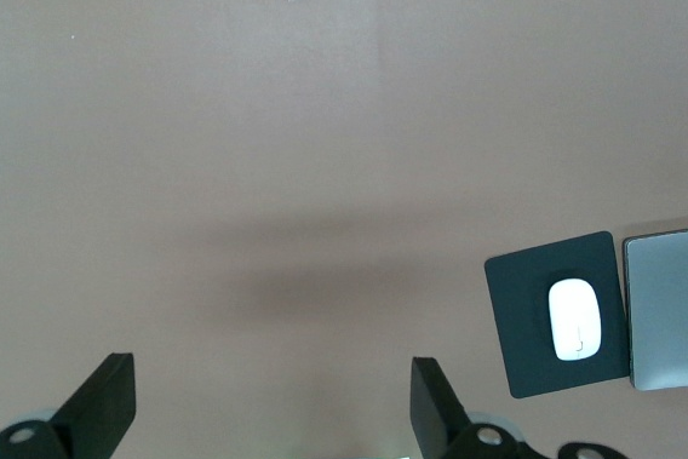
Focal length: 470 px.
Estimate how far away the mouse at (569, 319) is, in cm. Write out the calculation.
Actual size ≈ 6.0 cm
Edge pixels: (551, 322), (599, 316)
Size in pixels = √((599 - 551)² + (322 - 316)²) = 48 px
Distance = focal length · actual size / size in pixels = 470 · 6.0 / 48 = 58.8 cm
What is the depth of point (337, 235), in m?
0.598
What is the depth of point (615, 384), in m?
0.616
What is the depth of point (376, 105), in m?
0.567
